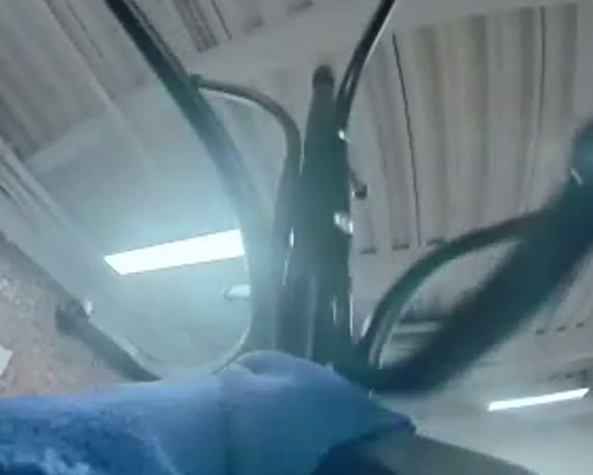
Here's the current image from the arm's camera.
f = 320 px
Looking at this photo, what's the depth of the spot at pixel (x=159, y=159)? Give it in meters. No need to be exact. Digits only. 2.03
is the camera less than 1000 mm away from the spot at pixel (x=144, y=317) Nope.
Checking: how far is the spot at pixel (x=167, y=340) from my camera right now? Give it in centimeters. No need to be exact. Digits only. 325
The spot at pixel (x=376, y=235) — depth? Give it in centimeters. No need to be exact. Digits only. 236
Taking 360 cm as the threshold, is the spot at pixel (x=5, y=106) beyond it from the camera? Nope.
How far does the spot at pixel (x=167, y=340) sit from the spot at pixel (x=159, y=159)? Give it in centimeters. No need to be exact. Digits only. 216
